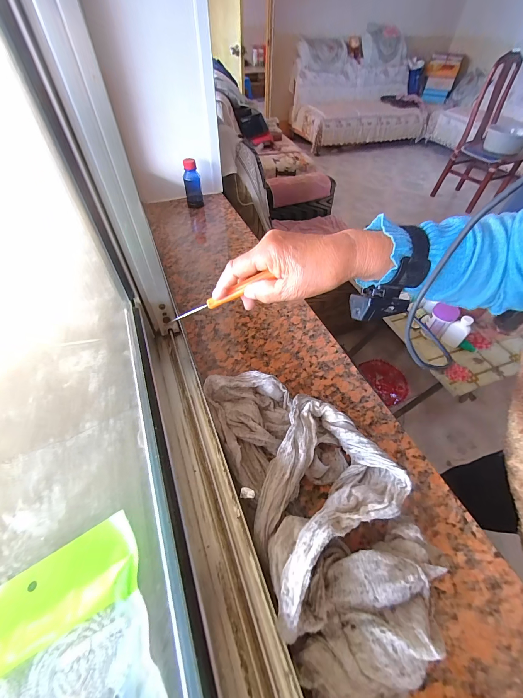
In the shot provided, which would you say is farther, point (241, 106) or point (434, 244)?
point (241, 106)

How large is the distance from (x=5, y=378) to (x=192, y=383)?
25.8 centimetres

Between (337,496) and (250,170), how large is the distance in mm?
911

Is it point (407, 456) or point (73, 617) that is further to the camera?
point (407, 456)

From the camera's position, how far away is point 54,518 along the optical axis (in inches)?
10.54

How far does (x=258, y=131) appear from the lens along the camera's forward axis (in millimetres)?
2177

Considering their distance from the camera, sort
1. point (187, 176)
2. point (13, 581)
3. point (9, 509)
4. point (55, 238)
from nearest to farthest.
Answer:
1. point (13, 581)
2. point (9, 509)
3. point (55, 238)
4. point (187, 176)

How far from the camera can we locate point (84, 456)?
30.4cm

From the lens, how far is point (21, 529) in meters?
0.26

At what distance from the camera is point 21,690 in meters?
0.18

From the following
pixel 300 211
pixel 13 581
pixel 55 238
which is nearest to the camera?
pixel 13 581

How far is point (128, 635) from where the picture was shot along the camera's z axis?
0.20m

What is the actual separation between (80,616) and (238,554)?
12.1 centimetres

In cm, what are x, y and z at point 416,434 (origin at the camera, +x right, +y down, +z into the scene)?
(68.1, 37.5, 121.8)

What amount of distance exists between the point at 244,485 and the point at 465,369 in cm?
74.5

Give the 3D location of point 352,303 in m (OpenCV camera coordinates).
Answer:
(0.109, -0.054, 0.333)

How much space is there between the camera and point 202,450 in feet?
0.96

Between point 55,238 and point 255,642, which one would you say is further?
point 55,238

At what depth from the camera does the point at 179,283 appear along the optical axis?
0.50 meters

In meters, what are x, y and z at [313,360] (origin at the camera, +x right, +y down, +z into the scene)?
(0.075, 0.016, 0.400)

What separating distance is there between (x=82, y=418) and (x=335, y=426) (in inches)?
11.68

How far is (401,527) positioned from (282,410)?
15.5cm

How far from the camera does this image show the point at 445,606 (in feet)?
0.78
